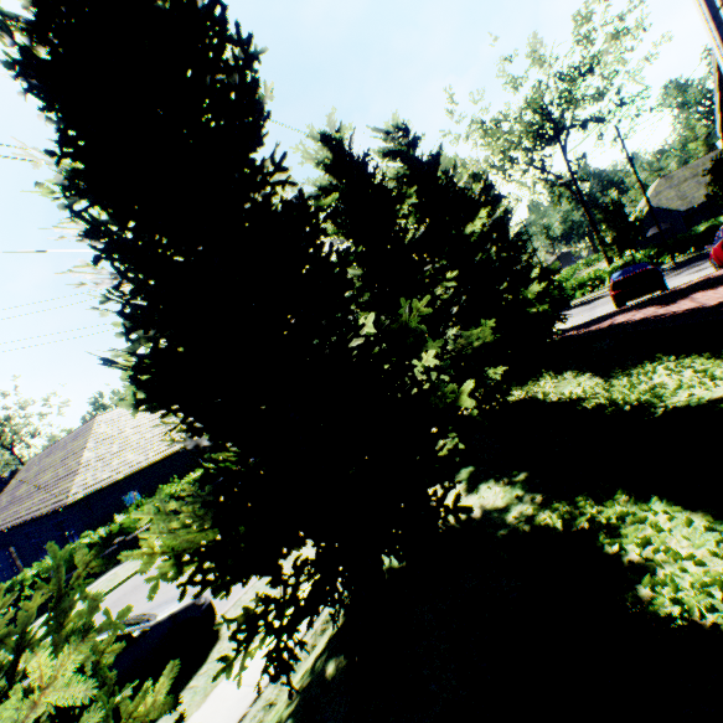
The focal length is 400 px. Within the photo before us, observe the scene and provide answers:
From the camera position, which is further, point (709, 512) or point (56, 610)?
point (709, 512)

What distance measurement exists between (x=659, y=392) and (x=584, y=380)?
232cm

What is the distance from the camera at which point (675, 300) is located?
11631 mm

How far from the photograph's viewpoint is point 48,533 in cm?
2314

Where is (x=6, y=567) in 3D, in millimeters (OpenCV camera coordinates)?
(-24146, 14006, 27402)

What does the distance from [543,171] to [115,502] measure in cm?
4628

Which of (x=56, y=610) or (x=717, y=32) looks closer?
(x=56, y=610)

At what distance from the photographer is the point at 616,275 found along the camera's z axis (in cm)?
1704

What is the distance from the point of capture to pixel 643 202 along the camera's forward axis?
153 ft

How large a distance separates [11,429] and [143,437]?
54841 mm

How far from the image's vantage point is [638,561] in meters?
4.03

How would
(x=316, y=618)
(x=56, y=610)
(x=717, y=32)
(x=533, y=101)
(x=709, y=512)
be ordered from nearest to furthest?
(x=56, y=610) → (x=709, y=512) → (x=717, y=32) → (x=316, y=618) → (x=533, y=101)

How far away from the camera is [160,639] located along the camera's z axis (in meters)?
7.65

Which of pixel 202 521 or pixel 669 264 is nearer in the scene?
pixel 202 521

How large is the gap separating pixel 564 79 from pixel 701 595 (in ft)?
144

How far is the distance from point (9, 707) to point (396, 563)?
5475 mm

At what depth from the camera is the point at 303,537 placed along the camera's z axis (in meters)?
6.11

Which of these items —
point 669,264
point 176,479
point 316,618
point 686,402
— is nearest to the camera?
point 686,402

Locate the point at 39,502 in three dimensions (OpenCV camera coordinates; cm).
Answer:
(-1931, 845, 2408)

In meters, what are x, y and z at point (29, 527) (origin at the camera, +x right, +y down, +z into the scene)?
(-20.34, 10.16, 24.61)

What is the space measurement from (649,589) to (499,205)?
24993 millimetres

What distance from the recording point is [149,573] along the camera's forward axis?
593 inches

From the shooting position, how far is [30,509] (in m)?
24.7
